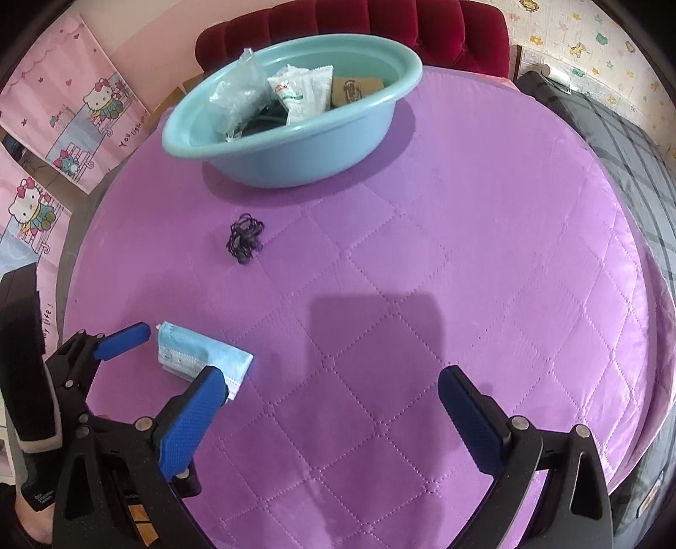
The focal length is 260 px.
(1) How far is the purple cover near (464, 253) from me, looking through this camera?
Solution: approx. 18.3 cm
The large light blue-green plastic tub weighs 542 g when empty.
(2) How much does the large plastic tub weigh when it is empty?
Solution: The large plastic tub weighs 542 g when empty.
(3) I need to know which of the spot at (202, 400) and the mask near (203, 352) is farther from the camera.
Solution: the mask near (203, 352)
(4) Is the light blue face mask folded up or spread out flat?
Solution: Folded up
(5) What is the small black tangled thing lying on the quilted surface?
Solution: A tangled bundle of black cord
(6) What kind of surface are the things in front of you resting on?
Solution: They are resting on a round surface with a purple quilted cover.
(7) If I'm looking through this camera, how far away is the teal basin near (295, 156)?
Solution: approx. 17.8 cm
